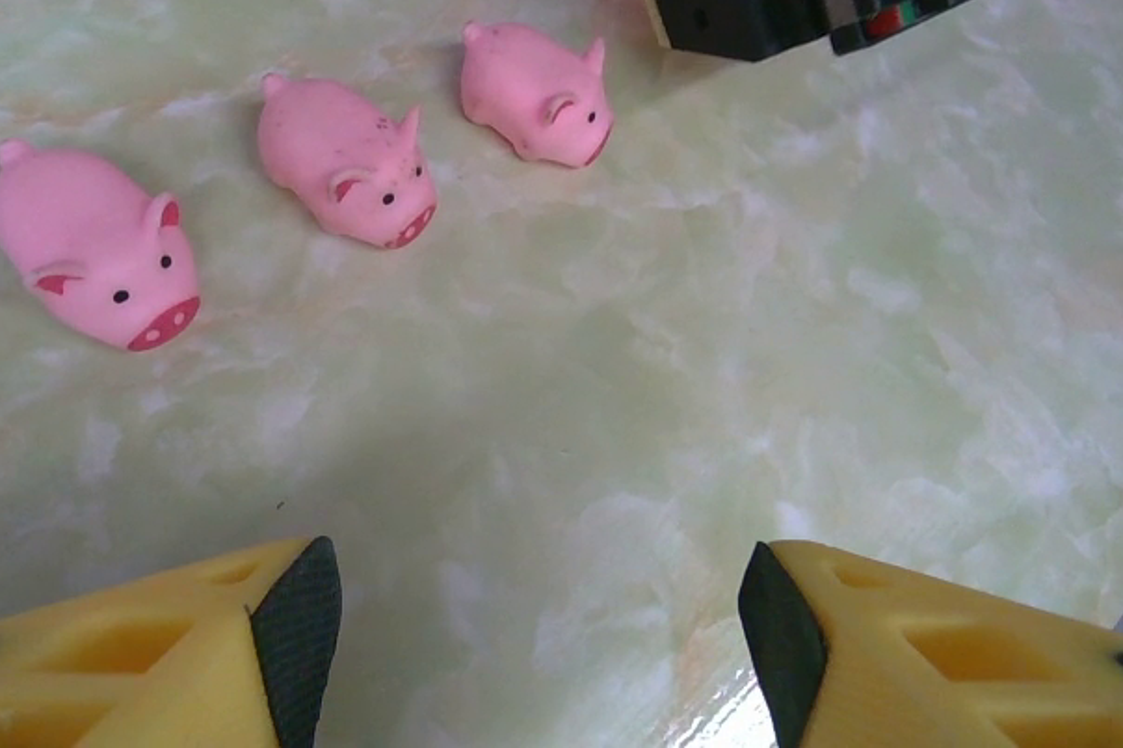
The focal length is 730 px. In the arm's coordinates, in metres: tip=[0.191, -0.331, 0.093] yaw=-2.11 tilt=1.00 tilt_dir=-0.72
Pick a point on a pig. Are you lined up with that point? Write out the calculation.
Pig: pixel (99, 250)
Spot straight below the gripper: (449, 586)
Offset right in the image ≈ -0.080 m
Offset up in the image ≈ 0.058 m
Image right, in the arm's axes = (cos(yaw), sin(yaw)) = (cos(-2.11), sin(-2.11)) = (-0.513, -0.858)
Image up, in the arm's axes = (-sin(yaw), cos(yaw)) = (0.858, -0.513)
Move = offset right × image right + offset up × image up = -0.080 × (-0.513, -0.858) + 0.058 × (0.858, -0.513) = (0.091, 0.039) m
Target = tip + move = (0.191, -0.331) + (0.091, 0.039) = (0.282, -0.292) m
Distance to move = √(0.091² + 0.039²) = 0.099 m
Lined up (within 0.02 m)? 0.099 ≥ 0.02, so no
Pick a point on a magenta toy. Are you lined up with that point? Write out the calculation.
Magenta toy: pixel (528, 88)
Spot straight below the gripper: (449, 586)
Offset right in the image ≈ 0.008 m
Offset up in the image ≈ 0.123 m
Image right, in the arm's axes = (cos(yaw), sin(yaw)) = (cos(-2.11), sin(-2.11)) = (-0.513, -0.858)
Image up, in the arm's axes = (-sin(yaw), cos(yaw)) = (0.858, -0.513)
Move = offset right × image right + offset up × image up = 0.008 × (-0.513, -0.858) + 0.123 × (0.858, -0.513) = (0.101, -0.070) m
Target = tip + move = (0.191, -0.331) + (0.101, -0.070) = (0.292, -0.401) m
Distance to move = √(0.101² + (-0.070)²) = 0.123 m
Lined up (within 0.02 m)? 0.123 ≥ 0.02, so no
